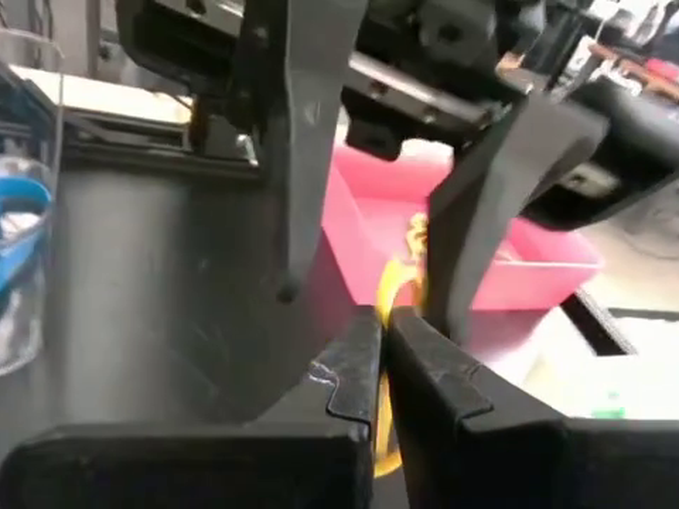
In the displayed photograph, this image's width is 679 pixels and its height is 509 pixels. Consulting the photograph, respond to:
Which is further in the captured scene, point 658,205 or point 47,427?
point 658,205

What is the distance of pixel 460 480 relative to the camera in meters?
0.061

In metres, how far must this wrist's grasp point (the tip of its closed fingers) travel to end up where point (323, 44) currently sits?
0.073

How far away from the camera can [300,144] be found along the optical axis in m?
0.111

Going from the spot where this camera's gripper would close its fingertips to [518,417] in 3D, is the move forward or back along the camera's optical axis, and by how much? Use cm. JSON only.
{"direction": "back", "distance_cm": 5.0}

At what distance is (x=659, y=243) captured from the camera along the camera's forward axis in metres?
2.923

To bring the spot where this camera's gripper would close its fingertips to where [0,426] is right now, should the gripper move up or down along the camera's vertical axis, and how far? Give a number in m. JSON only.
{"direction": "down", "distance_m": 0.071}

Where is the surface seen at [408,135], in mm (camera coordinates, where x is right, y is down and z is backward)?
(26, -45, -171)

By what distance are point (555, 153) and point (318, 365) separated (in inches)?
3.81

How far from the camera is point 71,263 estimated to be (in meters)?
0.333

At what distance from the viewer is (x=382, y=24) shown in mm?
136

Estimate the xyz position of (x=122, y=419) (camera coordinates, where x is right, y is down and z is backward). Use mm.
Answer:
(-122, 93, -259)

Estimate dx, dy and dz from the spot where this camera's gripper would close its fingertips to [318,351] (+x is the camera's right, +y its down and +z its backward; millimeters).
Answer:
(-27, 54, -232)

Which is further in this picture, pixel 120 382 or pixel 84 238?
pixel 84 238

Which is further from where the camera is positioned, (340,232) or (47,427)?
(340,232)

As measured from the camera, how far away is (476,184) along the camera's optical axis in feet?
0.431

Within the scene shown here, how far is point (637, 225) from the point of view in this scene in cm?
300.9

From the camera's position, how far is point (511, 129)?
0.419ft

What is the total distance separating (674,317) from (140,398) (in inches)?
106.07

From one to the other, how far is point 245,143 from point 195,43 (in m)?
0.331

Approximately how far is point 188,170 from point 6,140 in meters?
0.153

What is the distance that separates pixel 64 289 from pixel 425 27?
0.293 meters

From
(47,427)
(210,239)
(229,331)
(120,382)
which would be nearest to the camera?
(47,427)

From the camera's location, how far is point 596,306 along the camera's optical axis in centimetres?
47.5

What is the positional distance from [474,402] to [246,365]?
0.267m

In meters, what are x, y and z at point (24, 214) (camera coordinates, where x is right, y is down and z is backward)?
(-0.236, -0.030, -0.344)

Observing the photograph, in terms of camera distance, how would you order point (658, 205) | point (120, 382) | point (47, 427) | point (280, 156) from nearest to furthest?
point (280, 156) → point (47, 427) → point (120, 382) → point (658, 205)
